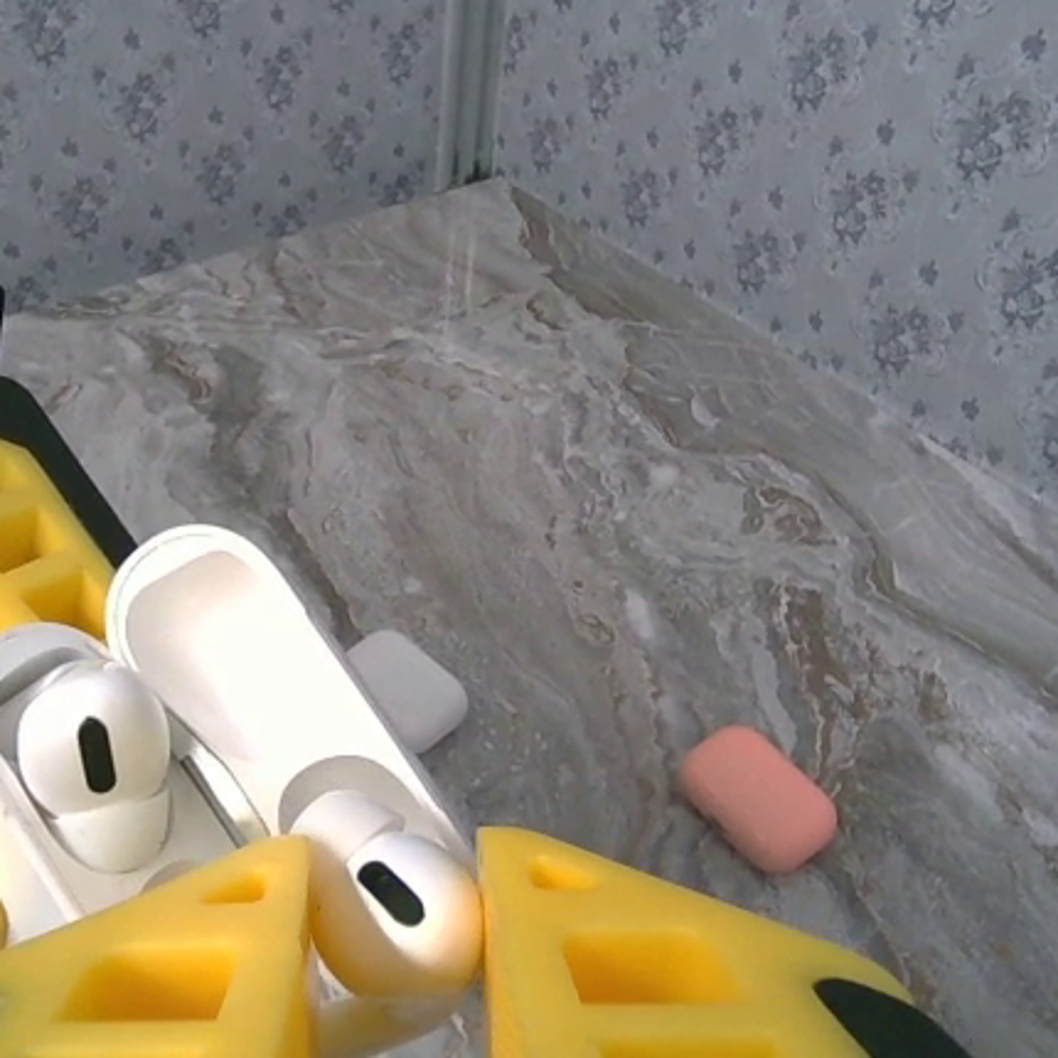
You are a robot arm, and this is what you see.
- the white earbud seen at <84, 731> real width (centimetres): 1.5
